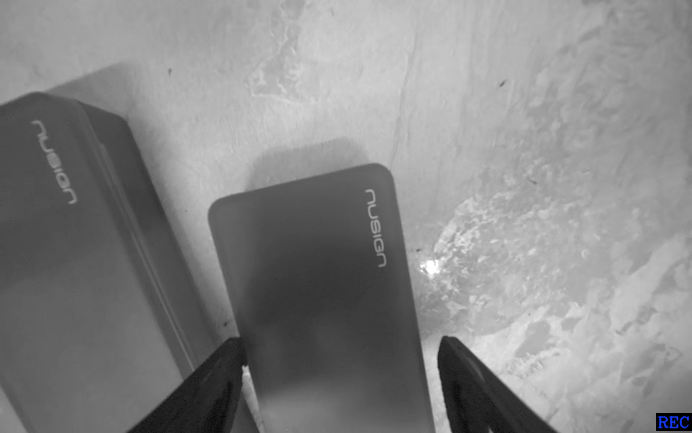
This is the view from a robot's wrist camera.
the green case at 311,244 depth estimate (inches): 4
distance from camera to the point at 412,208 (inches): 5
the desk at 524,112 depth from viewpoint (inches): 4
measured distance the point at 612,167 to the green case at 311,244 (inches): 6
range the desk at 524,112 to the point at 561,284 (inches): 3
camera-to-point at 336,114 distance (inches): 4
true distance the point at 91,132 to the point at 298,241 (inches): 3
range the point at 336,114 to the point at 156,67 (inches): 3
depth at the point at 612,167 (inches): 4
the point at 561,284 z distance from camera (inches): 5
